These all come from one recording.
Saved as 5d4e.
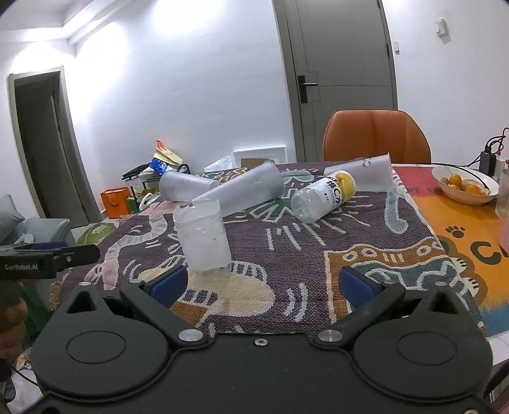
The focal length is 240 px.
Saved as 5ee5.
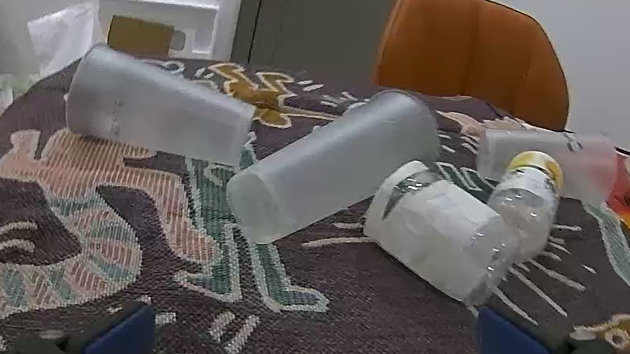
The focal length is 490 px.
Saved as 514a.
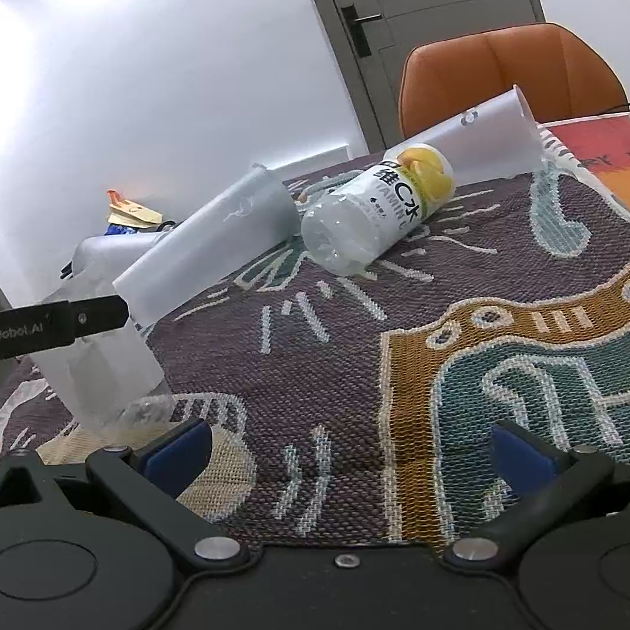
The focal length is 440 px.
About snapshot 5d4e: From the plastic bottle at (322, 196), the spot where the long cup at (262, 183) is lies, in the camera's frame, 101 mm left, 31 mm up and 87 mm forward.
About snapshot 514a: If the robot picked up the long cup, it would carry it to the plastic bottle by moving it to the left in the frame.
